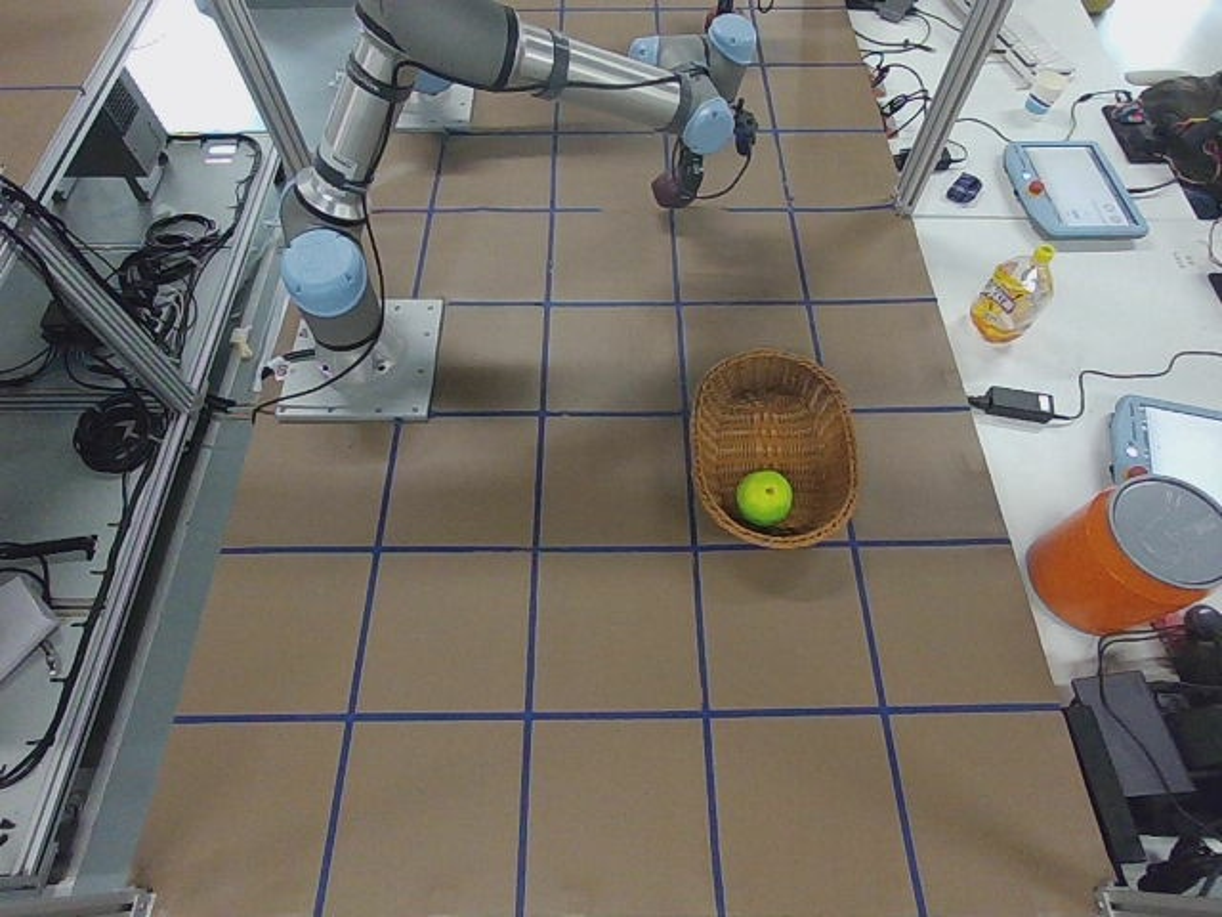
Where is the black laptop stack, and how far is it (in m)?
(1146, 751), 0.904 m
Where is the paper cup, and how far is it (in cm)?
(1049, 83), 162.6 cm
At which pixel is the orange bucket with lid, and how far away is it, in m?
(1138, 553), 0.916 m
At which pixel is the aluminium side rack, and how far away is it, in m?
(136, 247), 2.266 m
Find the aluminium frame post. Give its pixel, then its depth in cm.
(980, 37), 110.2 cm
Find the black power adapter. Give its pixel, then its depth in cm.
(997, 400), 126.0 cm
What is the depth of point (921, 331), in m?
1.260
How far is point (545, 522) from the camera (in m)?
1.084
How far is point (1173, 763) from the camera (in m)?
0.893
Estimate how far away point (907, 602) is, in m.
1.015
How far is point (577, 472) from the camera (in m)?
1.125
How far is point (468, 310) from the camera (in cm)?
129.5
